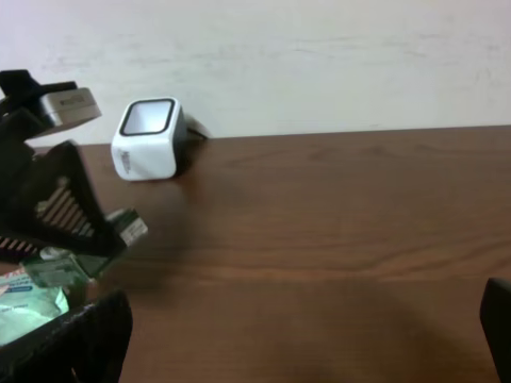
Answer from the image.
Operator: What's the approach distance from the fingertips to the pale green packet, in mm? Answer in JSON.
Robot: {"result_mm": 136}
Operator: Does the pale green packet lie left or right of the jaws? Answer in JSON.
Robot: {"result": "left"}
